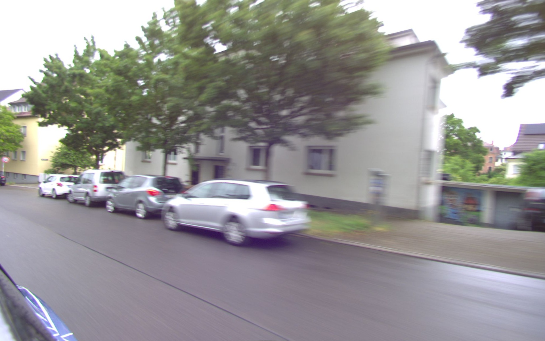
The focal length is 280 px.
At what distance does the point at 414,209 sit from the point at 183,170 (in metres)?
14.6

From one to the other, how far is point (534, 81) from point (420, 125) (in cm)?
349

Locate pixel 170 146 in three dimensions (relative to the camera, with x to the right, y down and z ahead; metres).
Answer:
(-4.95, -1.13, 14.39)

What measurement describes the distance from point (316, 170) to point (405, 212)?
410cm

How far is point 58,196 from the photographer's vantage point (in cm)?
1742

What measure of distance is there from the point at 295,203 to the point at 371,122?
4246 millimetres

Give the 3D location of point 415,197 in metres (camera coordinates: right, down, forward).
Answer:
(5.24, 0.98, 10.04)

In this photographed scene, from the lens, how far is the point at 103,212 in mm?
11913

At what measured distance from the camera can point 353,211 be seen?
37.7 feet

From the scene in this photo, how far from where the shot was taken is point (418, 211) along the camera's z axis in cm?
997

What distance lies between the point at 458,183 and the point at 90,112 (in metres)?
23.7

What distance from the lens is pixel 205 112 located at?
13019mm

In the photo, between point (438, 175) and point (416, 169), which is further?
point (438, 175)

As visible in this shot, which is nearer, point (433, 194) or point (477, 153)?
point (433, 194)

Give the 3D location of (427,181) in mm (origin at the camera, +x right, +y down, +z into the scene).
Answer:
(5812, 432, 10318)

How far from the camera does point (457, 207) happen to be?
634 inches

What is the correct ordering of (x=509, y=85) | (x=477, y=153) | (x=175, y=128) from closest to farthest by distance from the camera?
(x=509, y=85) → (x=175, y=128) → (x=477, y=153)

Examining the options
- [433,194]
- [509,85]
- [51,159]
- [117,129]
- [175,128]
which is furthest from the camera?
[51,159]

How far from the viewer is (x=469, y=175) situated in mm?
33864

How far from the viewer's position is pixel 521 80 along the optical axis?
20.8 ft

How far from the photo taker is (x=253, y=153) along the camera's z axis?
15.9 m

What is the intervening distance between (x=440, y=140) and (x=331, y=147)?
463 cm
